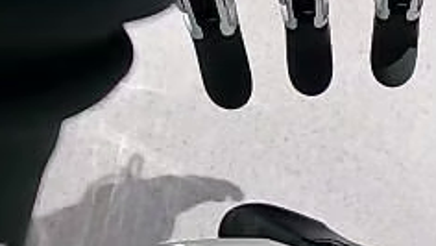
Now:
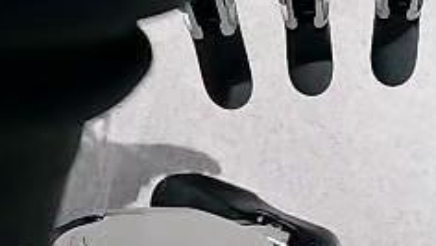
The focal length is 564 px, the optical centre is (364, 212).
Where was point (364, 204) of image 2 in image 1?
out of view
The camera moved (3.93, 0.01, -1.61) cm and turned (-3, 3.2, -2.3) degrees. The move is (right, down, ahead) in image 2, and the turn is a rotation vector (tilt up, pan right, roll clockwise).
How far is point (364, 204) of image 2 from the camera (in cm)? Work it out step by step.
Match in image 1: out of view, so can't triangulate
Estimated depth ≈ 56.0 cm
